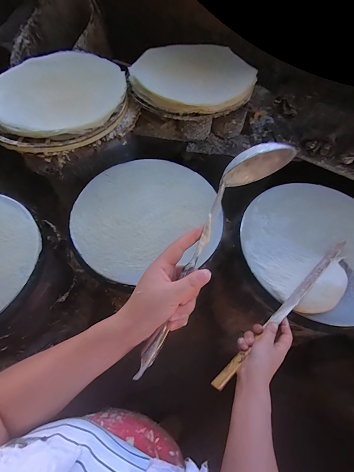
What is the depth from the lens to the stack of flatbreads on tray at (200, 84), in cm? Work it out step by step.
Edges: (128, 79), (256, 79)
True size across the line of sight ~ 37.8 cm
Apparent size = 256 - 128 = 128 px
Focal length ~ 260 px
Depth = focal length * true size / apparent size = 260 * 37.8 / 128 = 76.8 cm
